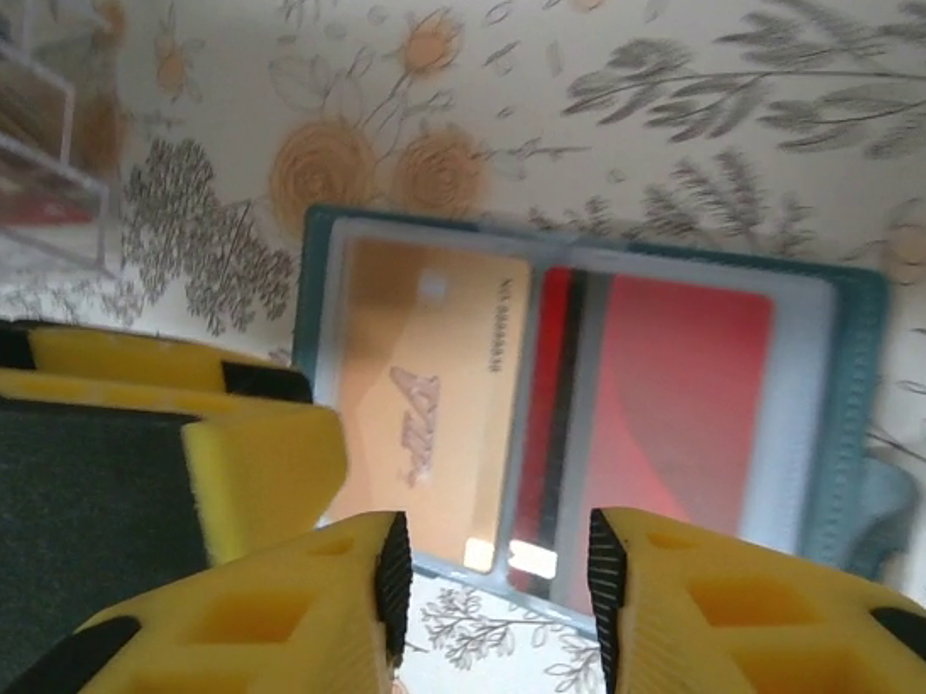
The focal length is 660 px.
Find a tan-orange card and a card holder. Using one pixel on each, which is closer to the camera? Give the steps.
Tan-orange card: pixel (432, 317), depth ≈ 18.2 cm
Card holder: pixel (644, 337), depth ≈ 15.7 cm
Compare the depths: 15.7 < 18.2
Closer: card holder
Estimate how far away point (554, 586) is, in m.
0.170
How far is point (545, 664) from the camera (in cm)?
18.3
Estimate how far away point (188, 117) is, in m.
0.229
